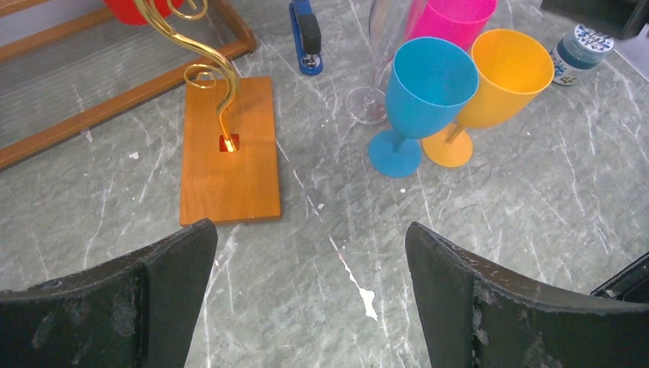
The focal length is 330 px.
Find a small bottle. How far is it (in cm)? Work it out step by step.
Pixel: (582, 50)
Edges: (562, 38), (591, 69)
Span in pixels = sqrt((591 - 562)^2 + (69 - 38)^2) = 42 px
Real span: about 6.3 cm
Distance from the camera = focal length * real span / span in pixels = 330 * 6.3 / 42 = 49.5 cm
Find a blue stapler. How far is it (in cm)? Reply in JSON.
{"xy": [306, 34], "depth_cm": 45.9}
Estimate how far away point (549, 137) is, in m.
0.488
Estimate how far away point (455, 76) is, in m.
0.344
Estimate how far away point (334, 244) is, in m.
0.408
